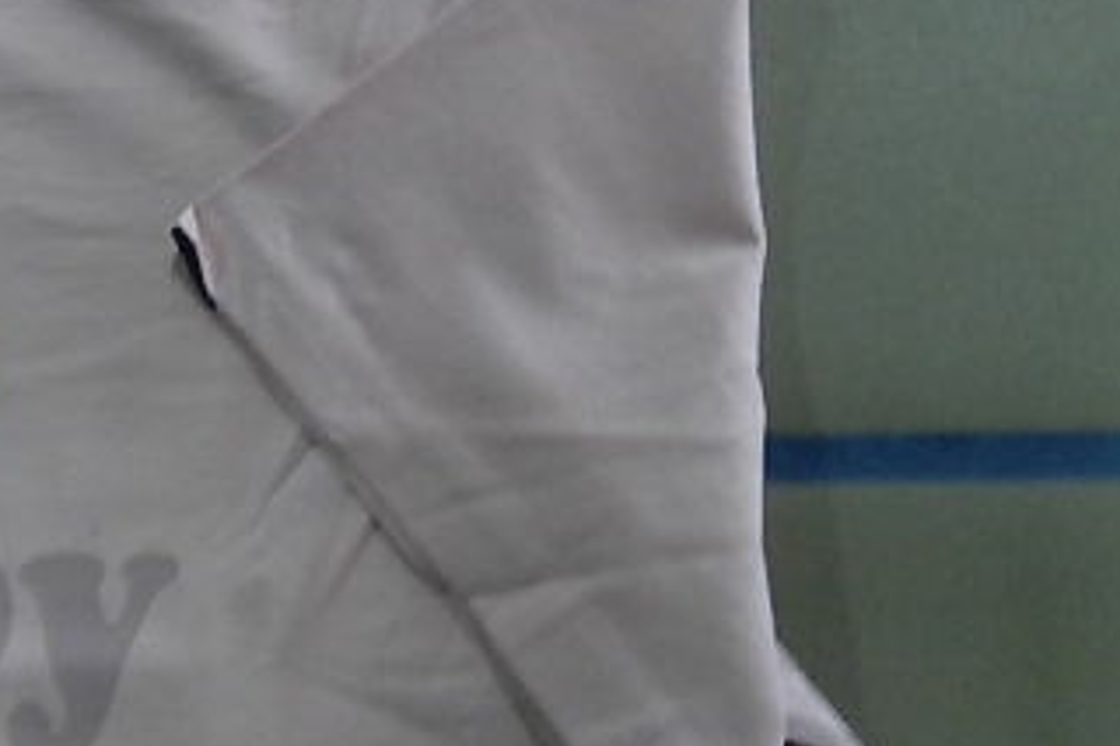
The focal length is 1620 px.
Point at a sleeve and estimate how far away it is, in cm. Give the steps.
Position in the image: (488, 271)
Edges: (197, 278), (757, 280)
Span in the image = √((757 - 197)² + (280 - 278)²) = 560 px
Actual span ≈ 12.2 cm
Distance from the camera = focal length × actual span / span in the image = 1620 × 12.2 / 560 = 35.3 cm
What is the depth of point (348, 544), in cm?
34.0
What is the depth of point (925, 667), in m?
0.312
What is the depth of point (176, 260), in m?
0.366
